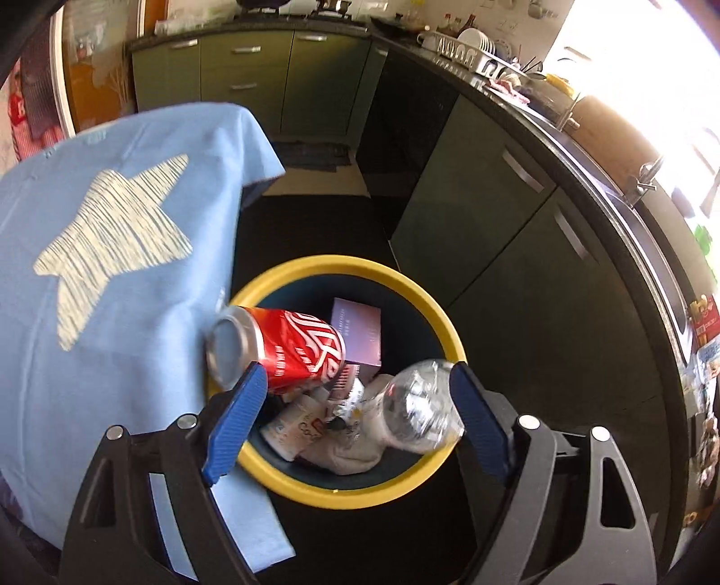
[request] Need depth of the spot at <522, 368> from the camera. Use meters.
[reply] about 0.499 meters
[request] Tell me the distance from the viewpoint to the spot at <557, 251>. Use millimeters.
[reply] about 401 millimeters
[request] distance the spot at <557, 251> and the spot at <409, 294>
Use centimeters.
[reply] about 33.9 centimeters
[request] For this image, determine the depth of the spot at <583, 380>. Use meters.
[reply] about 0.349 meters
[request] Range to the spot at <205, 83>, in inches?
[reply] about 37.4 inches
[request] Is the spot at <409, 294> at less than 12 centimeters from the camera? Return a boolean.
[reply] false
